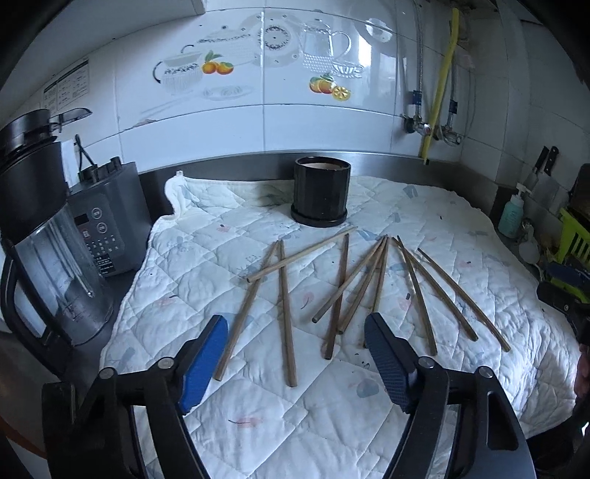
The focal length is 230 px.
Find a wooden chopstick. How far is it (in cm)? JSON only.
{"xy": [441, 272], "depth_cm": 30.5}
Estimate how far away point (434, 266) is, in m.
0.317
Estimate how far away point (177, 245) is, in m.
0.355
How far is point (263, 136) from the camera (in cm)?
43.9
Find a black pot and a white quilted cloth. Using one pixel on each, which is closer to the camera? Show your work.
Black pot: pixel (320, 195), depth ≈ 38.4 cm
White quilted cloth: pixel (336, 425), depth ≈ 15.1 cm
Depths: 15.1 < 38.4
Closer to the camera: white quilted cloth
